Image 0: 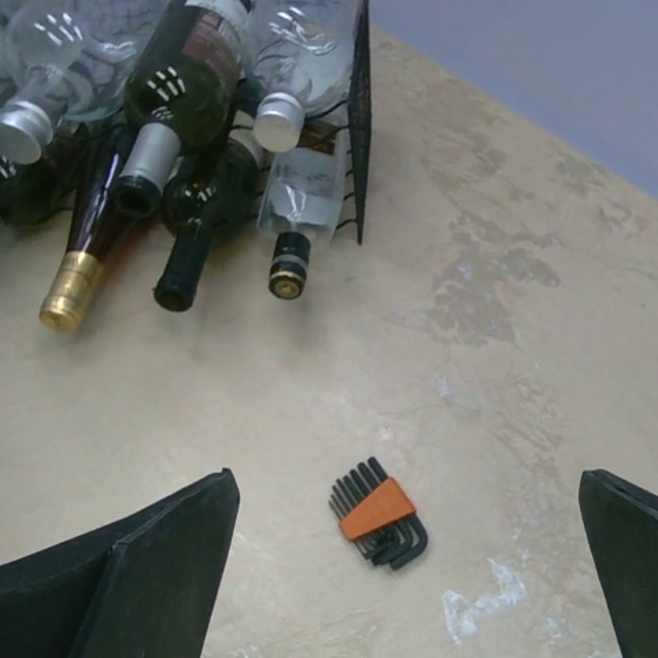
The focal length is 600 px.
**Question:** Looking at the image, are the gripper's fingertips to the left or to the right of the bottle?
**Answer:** Right.

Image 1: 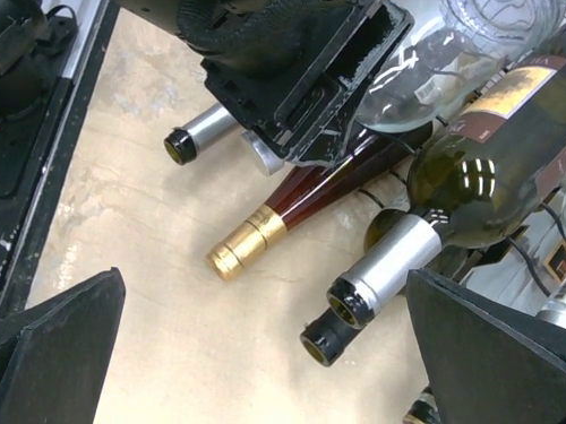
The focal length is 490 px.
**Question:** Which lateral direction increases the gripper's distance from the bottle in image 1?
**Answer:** Left.

